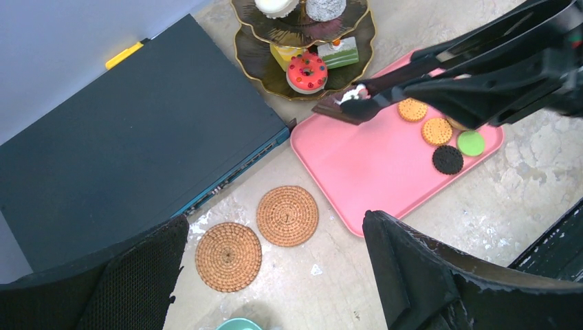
If I drew a straight line from the spot at (236, 221) to the red doughnut at (306, 72), how long would it be?
A. 26.8 centimetres
B. 12.9 centimetres
A.
Need depth of the red doughnut at (306, 72) from the camera.
A. 48.1 centimetres
B. 31.8 centimetres
A.
What's the straight distance from the spot at (249, 159) over to the spot at (335, 236)?
A. 10.6 centimetres
B. 18.2 centimetres
B.
Can you tell how far the dark cream-topped slice at (333, 104) is from the camera?
A. 37.5 centimetres
B. 5.0 centimetres
C. 19.1 centimetres
D. 9.8 centimetres
A.
depth of the spot at (249, 159)
A. 24.4 centimetres
B. 46.6 centimetres
B.
Distance of the spot at (7, 163) from camera < 30 centimetres?
A. No
B. Yes
A.
